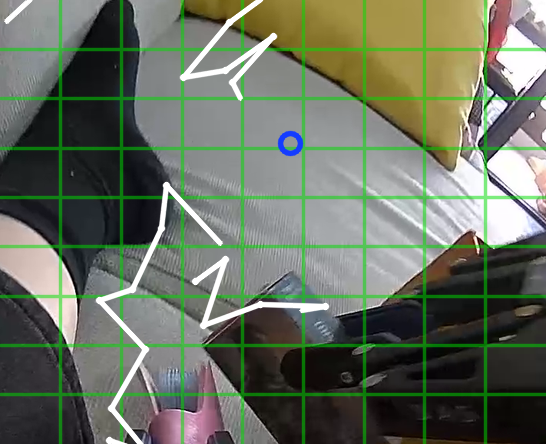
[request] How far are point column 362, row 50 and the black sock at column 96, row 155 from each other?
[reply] 49.2 cm
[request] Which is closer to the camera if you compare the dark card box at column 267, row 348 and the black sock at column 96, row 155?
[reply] The dark card box
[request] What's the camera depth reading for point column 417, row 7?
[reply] 75.2 cm
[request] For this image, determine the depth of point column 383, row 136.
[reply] 68.3 cm
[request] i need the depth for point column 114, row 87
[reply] 34.8 cm
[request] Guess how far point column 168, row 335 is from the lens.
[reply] 30.0 cm
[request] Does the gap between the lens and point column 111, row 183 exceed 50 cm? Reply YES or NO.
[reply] NO
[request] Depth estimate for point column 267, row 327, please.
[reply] 22.4 cm
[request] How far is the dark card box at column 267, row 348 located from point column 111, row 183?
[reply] 14.0 cm
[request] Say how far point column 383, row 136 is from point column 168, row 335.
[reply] 45.9 cm
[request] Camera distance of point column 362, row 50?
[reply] 71.1 cm
